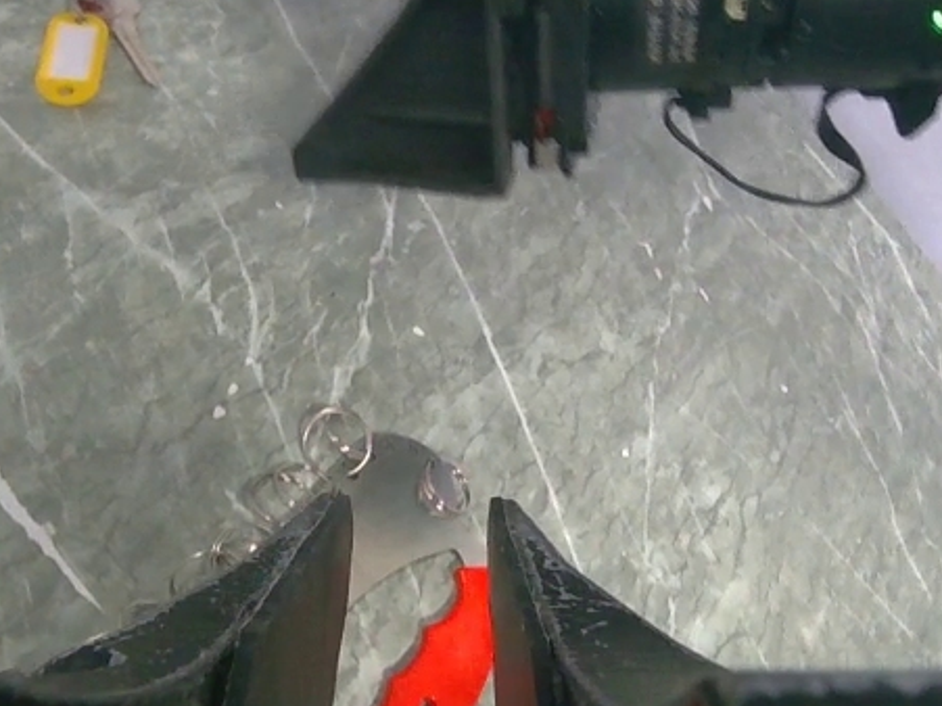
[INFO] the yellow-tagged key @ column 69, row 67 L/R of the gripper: left
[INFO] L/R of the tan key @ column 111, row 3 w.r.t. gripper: left
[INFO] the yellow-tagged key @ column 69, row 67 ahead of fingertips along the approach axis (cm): 20.8
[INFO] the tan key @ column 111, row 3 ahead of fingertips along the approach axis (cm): 25.6
